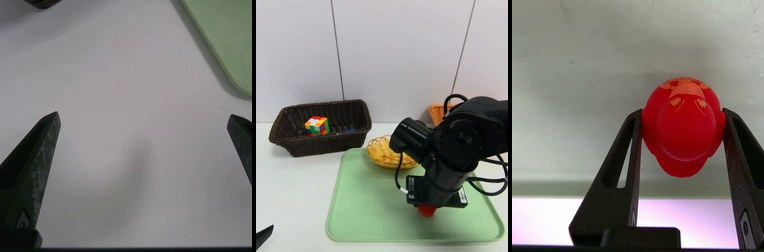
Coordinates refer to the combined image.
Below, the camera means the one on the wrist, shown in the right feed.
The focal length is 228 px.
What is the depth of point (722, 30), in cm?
11.8
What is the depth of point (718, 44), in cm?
12.1
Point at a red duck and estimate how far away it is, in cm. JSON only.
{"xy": [684, 127], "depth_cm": 10.7}
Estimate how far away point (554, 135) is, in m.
0.15
